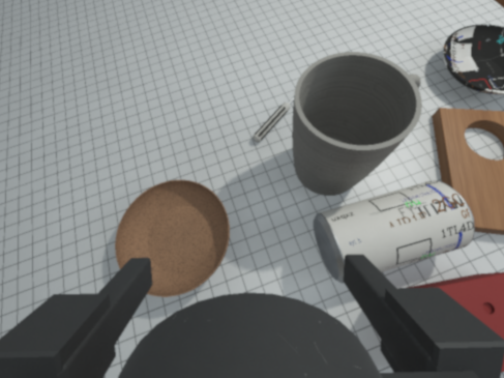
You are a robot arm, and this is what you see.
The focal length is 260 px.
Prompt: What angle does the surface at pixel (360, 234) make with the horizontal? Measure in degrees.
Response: 1°

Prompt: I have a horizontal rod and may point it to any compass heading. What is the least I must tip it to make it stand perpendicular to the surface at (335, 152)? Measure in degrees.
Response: 1°

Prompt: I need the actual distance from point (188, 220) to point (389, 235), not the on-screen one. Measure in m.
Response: 0.202 metres

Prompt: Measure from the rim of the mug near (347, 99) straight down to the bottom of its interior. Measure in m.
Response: 0.116 metres

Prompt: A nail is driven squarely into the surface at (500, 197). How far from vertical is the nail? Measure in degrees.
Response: 0°

